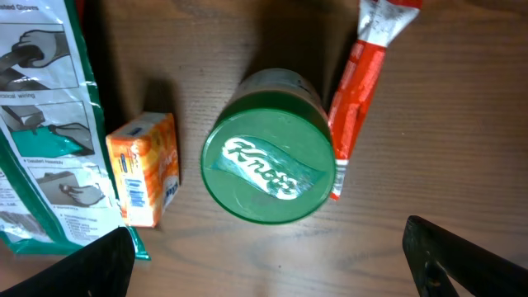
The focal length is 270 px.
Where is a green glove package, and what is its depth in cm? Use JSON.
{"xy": [59, 202], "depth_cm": 21.1}
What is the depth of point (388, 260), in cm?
25.8
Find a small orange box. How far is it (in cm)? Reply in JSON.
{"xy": [142, 143], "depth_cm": 17.2}
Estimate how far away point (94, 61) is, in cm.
20.0
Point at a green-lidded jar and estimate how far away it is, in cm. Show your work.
Location: (268, 159)
Endpoints: (219, 118), (333, 181)
Span in pixels = sqrt((333 - 219)^2 + (181 - 118)^2) = 130 px
Physical span: about 6.0 cm
Distance from the camera = focal length * physical span / span in pixels = 270 * 6.0 / 130 = 12.5 cm
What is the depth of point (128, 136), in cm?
17.3
